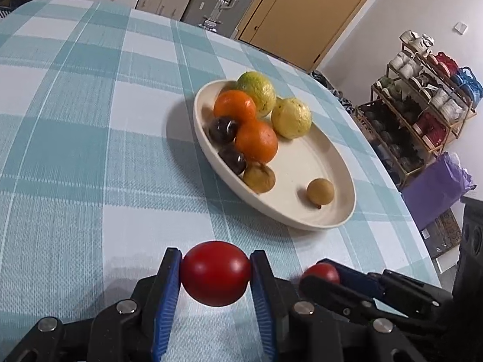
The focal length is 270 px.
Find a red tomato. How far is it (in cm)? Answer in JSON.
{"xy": [214, 271], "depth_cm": 11.2}
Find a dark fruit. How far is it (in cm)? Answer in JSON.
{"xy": [228, 153], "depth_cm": 23.5}
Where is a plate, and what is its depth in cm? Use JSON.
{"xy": [303, 159], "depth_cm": 33.2}
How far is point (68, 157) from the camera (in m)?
0.192
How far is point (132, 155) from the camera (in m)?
0.217
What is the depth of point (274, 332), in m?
0.070
